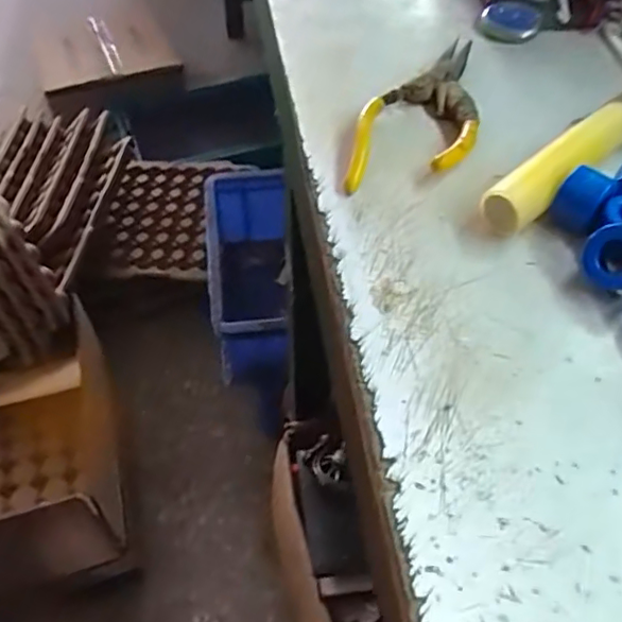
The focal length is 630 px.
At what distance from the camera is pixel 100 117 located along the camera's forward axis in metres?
1.273

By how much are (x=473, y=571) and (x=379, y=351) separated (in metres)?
0.089

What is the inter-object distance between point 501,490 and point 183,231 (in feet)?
3.571

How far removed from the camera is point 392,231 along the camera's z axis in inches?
11.94

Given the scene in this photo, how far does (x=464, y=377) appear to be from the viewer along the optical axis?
9.92 inches

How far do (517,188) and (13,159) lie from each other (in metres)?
1.300

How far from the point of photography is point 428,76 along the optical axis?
38.6cm

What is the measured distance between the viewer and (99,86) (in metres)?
1.928

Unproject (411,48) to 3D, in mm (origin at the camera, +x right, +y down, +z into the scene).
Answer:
(85, -223, 536)

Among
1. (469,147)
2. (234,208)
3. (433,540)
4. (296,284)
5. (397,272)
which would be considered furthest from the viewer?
(234,208)

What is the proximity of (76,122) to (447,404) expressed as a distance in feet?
4.260

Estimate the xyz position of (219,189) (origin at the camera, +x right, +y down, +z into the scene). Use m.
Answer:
(-0.155, -0.205, 1.064)

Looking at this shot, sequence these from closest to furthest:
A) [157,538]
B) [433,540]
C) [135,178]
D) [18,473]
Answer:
[433,540] → [18,473] → [157,538] → [135,178]

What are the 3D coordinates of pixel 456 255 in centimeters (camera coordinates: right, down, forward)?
(6.8, -2.6, 29.6)

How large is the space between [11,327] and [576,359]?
921 mm

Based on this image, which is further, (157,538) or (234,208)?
(234,208)

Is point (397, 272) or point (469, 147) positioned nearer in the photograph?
point (397, 272)

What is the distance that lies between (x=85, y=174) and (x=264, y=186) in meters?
0.423

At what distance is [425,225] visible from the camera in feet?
1.001

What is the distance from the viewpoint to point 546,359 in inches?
10.29

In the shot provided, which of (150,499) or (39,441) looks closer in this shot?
(39,441)

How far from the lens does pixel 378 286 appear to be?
283 mm

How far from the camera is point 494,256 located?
0.968ft
